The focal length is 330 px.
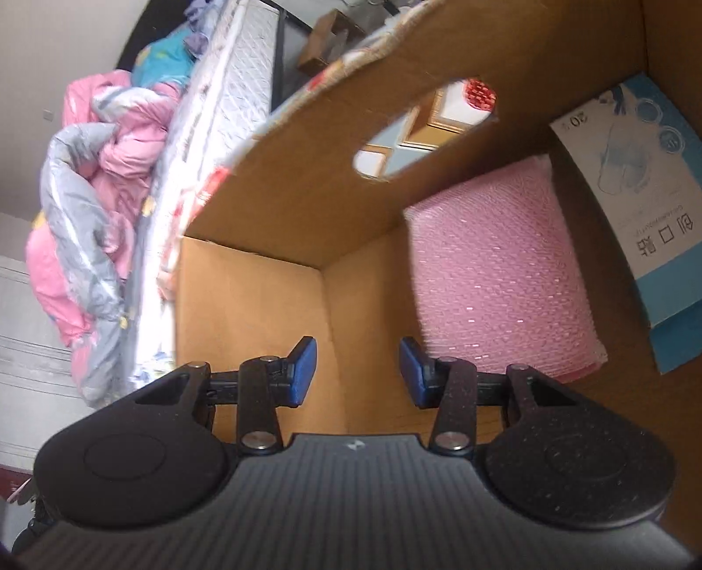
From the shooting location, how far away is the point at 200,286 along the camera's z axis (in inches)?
6.86

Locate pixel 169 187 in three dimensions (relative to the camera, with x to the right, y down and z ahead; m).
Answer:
(-0.379, -0.164, 0.572)

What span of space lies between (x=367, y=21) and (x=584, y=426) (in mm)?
1584

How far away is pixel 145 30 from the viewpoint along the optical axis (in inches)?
43.59

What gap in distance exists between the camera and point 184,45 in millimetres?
958

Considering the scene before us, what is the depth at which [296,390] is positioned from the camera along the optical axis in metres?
0.10

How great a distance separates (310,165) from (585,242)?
0.14 m

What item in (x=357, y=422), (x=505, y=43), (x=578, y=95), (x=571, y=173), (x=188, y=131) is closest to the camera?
(x=505, y=43)

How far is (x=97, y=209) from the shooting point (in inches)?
28.68

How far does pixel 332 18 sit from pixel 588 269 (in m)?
1.38

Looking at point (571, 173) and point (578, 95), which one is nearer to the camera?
point (578, 95)

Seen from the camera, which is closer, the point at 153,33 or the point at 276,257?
the point at 276,257

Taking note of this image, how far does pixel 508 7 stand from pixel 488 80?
0.126ft

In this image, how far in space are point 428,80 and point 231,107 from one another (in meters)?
0.83

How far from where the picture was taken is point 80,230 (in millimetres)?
668

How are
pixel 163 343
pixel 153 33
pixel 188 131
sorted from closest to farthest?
1. pixel 163 343
2. pixel 188 131
3. pixel 153 33

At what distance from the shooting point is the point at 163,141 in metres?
0.85

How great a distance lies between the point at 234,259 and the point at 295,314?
5.6 centimetres

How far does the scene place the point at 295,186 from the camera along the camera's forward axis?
0.17 metres

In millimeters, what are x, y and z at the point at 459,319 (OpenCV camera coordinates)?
(48, 24, 148)

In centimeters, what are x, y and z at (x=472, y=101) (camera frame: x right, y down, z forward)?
(8.0, -11.6, 19.5)

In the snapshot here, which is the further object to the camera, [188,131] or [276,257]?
[188,131]

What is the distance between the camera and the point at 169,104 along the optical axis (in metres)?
0.80
